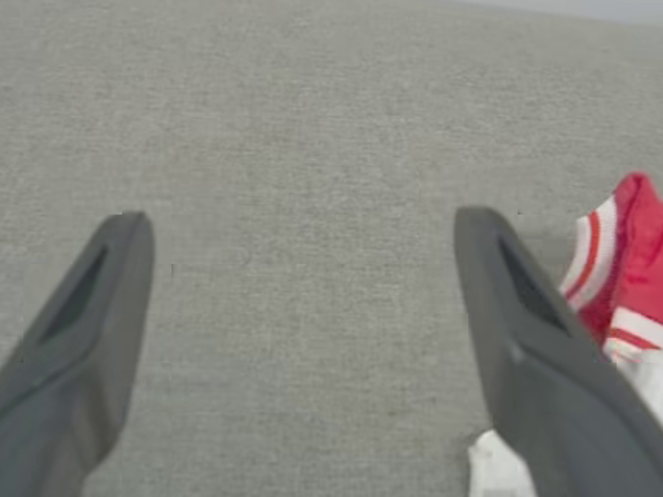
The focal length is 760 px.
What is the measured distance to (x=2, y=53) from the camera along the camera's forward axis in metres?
0.40

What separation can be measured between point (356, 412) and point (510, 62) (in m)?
0.23

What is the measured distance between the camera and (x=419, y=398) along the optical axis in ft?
0.95

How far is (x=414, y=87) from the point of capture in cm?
40.3

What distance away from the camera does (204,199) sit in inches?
13.22

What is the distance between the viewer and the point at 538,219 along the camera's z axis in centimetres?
34.6

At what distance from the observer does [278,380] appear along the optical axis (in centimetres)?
28.7

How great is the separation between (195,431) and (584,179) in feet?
0.70

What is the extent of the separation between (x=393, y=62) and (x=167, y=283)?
0.619 ft

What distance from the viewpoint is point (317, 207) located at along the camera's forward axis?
0.34 meters

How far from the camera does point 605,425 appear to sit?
76 millimetres

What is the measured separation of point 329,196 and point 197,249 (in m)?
0.07

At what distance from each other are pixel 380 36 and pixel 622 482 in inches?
15.44

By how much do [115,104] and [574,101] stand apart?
0.793 feet

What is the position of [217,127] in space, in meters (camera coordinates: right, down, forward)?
(-0.056, -0.059, 0.367)

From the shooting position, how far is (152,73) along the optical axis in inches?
15.45

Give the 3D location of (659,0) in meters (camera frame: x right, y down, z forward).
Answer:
(0.299, -0.224, 0.667)

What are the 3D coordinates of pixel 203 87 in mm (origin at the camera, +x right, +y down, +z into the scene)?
(-67, -84, 388)
